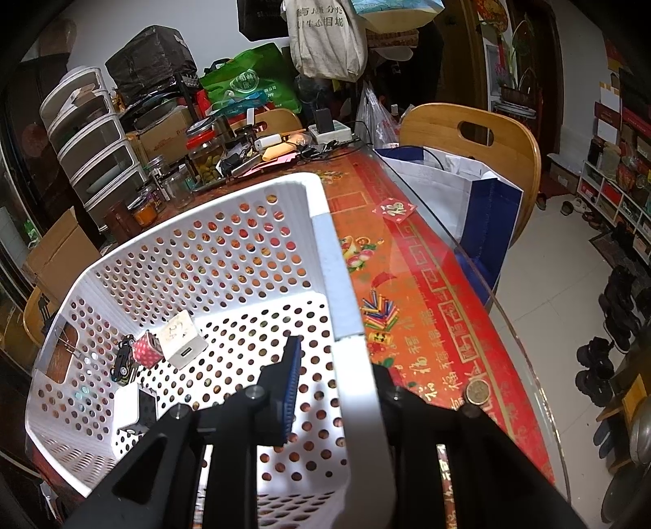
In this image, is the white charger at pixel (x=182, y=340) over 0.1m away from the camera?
yes

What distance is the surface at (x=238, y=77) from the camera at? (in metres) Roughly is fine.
0.77m

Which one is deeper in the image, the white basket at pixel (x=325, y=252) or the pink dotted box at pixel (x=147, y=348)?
the pink dotted box

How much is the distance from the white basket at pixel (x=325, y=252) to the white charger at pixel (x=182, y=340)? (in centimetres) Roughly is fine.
19cm

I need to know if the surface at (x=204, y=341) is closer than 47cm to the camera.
yes

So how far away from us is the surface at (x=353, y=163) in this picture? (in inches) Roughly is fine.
19in

